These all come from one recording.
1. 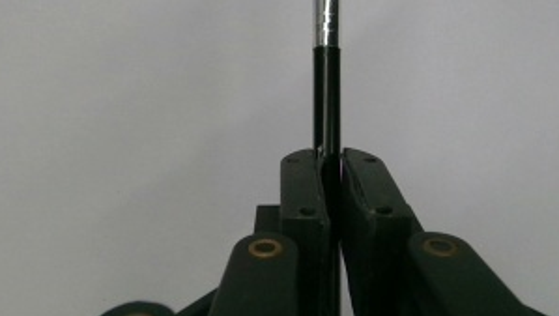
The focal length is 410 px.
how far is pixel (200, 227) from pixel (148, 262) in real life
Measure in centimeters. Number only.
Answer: 2.4
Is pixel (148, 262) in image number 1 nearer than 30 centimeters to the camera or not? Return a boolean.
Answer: True
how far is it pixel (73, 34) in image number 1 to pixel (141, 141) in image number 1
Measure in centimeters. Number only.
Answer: 6.6
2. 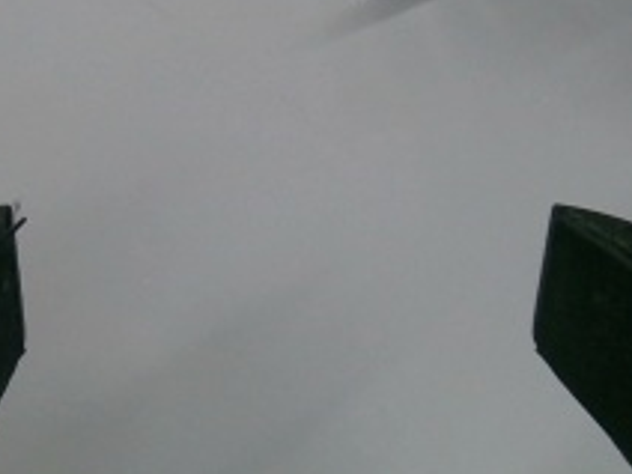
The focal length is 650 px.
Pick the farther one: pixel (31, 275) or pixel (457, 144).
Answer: pixel (457, 144)
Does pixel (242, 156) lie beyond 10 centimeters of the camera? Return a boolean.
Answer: True
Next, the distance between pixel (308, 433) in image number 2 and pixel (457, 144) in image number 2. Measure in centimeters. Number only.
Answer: 14.6
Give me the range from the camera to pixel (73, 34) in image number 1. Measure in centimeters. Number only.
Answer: 19.0
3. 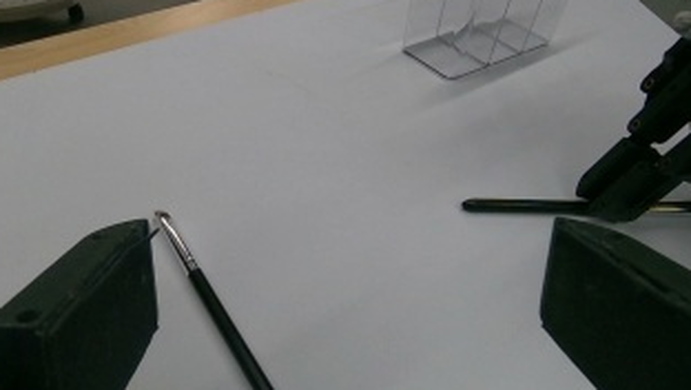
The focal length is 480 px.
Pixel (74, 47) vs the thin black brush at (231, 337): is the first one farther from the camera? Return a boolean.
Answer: True
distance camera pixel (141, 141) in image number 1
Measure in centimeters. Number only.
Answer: 17.1
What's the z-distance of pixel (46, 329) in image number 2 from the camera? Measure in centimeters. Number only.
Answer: 19.6
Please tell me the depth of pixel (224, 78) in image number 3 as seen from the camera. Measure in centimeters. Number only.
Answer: 36.1
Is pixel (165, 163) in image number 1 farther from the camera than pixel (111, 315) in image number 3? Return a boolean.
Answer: True
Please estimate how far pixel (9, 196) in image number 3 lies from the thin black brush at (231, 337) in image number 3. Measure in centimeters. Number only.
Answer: 16.3
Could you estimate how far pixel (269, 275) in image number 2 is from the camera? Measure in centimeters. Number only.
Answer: 22.6
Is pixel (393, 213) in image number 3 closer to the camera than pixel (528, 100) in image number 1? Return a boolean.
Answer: False
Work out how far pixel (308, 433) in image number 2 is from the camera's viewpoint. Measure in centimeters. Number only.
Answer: 19.3
